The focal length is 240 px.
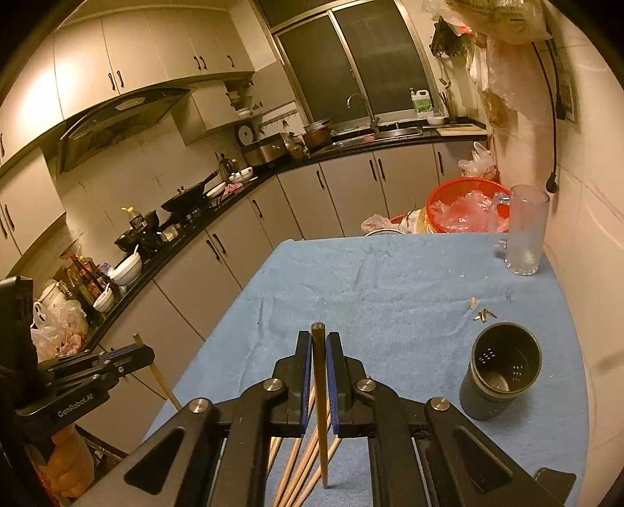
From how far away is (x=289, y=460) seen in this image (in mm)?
237

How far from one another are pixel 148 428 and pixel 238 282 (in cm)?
96.2

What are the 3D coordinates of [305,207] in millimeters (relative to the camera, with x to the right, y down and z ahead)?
(-72, -497, 1709)

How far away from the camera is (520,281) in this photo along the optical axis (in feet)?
1.022

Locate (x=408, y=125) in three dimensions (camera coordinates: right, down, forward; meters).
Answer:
(0.681, -1.104, 1.415)

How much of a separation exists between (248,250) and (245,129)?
1229 mm

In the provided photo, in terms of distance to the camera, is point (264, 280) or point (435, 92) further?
point (435, 92)

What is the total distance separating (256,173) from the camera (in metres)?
1.575

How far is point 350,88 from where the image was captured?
1.471 m

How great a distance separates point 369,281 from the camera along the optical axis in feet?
1.491

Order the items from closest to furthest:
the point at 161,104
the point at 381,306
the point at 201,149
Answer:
1. the point at 381,306
2. the point at 161,104
3. the point at 201,149

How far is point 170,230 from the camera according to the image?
102.3cm

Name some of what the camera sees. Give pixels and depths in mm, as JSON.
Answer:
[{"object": "holder", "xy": [501, 370], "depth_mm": 211}]

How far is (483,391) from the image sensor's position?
0.517 ft

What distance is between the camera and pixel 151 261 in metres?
0.917

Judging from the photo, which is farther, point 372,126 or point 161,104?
point 372,126

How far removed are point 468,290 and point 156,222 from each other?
1330mm

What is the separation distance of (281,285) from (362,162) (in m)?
1.108
